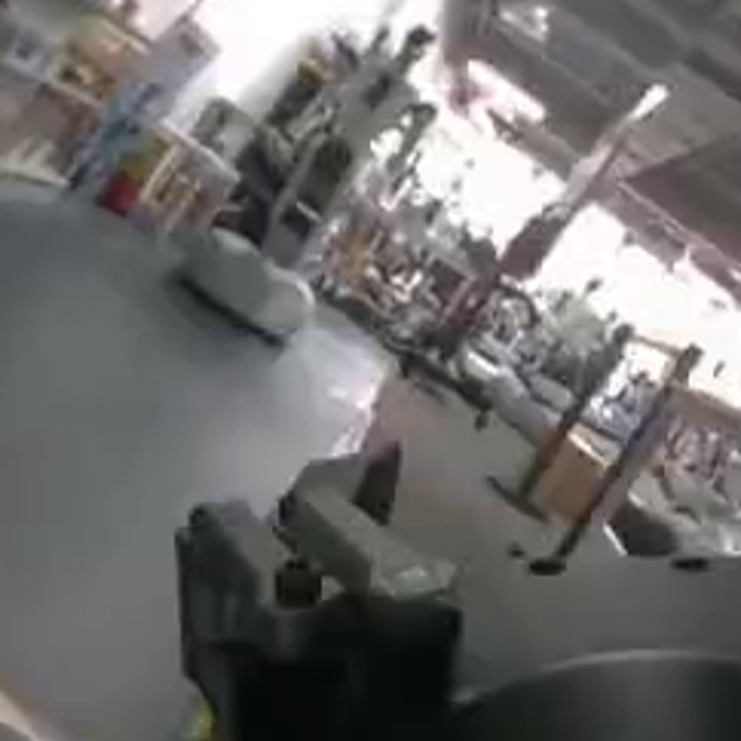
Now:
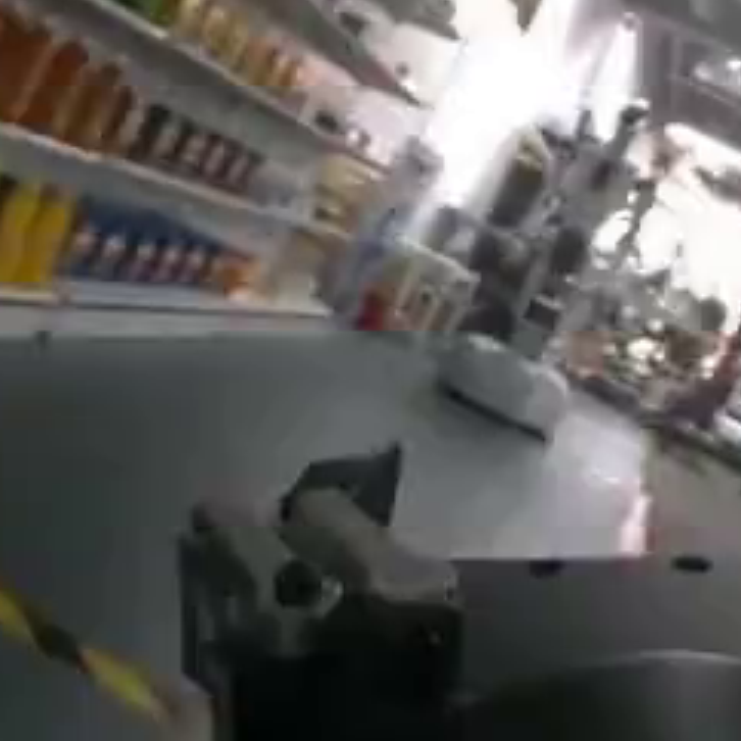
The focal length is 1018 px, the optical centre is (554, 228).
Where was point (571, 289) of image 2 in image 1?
[330, 201]
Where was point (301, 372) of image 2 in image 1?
[15, 237]
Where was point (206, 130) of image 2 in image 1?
out of view
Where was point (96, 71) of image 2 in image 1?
out of view
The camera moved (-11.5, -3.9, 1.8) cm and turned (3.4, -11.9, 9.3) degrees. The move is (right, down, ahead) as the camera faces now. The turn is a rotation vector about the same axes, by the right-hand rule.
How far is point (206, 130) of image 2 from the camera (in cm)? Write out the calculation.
Match in image 1: out of view, so can't triangulate
Depth ≈ 291.9 cm
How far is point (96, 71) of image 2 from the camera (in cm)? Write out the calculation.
Match in image 1: out of view, so can't triangulate
Depth ≈ 215.7 cm
